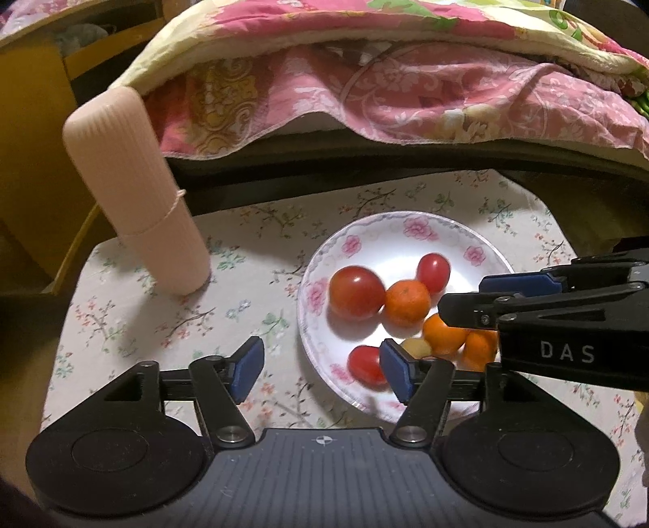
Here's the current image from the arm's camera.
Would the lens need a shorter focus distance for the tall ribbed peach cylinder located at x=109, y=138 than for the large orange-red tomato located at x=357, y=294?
yes
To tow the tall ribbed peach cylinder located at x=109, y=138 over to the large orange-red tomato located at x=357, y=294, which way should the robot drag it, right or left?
right
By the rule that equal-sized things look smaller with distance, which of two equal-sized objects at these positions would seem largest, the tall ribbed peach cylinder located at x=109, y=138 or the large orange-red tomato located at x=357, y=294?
the tall ribbed peach cylinder
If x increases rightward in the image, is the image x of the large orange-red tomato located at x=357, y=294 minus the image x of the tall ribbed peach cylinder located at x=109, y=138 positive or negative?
positive
